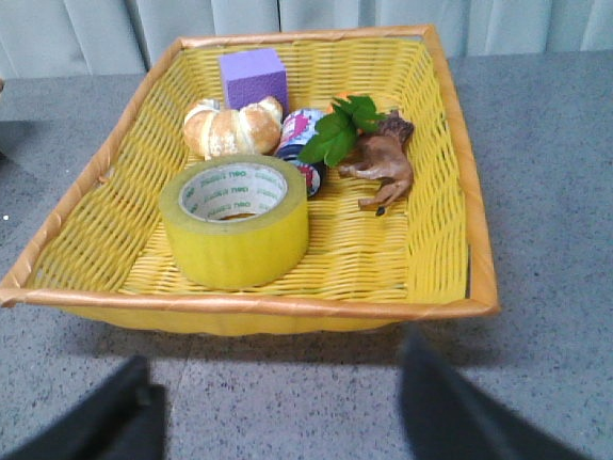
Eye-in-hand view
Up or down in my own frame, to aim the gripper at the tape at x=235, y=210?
down

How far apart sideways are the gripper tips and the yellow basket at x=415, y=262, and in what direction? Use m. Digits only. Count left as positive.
-0.099

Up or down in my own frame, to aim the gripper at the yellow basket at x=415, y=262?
down

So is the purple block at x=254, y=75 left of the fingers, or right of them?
left

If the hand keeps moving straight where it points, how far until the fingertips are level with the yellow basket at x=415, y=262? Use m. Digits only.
0.249

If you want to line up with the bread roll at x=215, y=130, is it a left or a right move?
left

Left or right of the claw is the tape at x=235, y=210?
left

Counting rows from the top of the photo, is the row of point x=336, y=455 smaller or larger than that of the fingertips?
larger

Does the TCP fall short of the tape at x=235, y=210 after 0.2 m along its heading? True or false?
true

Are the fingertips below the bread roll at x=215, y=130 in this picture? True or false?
true

